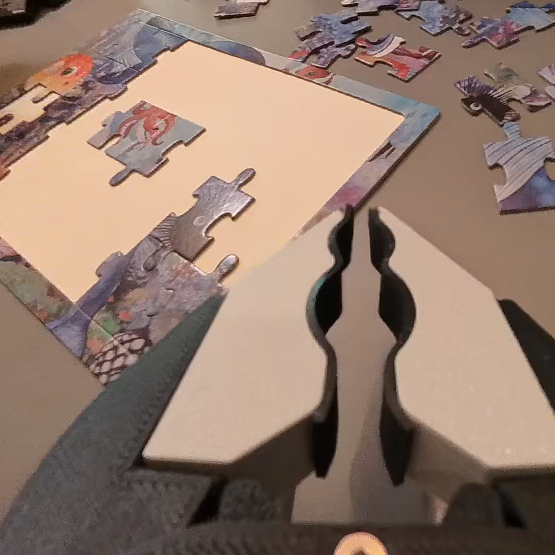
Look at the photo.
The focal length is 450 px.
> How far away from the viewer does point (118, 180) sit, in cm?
approx. 28.4cm
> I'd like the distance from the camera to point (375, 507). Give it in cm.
approx. 15.3cm
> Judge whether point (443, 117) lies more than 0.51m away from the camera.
nope
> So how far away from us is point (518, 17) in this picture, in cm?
approx. 26.5cm
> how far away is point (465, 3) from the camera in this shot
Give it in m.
approx. 0.295m
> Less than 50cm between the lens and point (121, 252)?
yep
